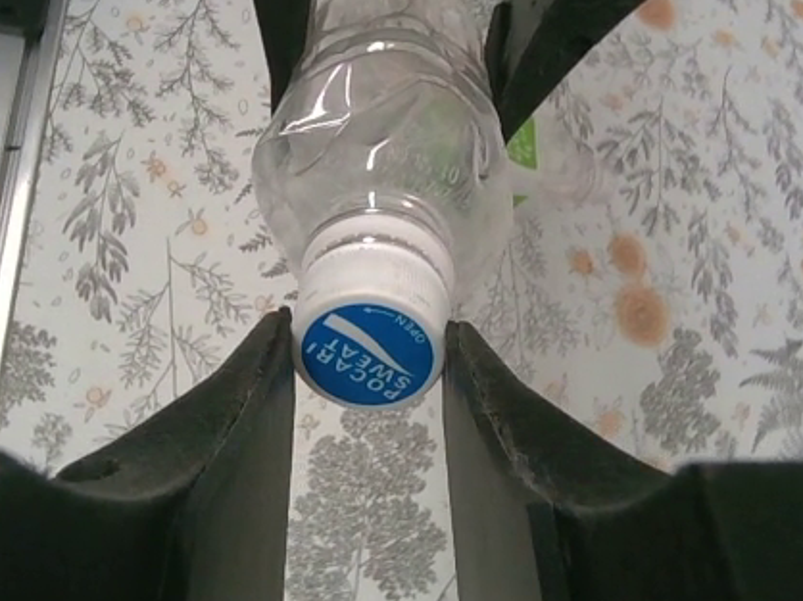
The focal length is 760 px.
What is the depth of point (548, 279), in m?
0.489
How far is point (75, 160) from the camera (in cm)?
42.2
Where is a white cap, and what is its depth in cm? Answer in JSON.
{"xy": [371, 310], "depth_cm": 13.6}
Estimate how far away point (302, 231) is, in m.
0.175
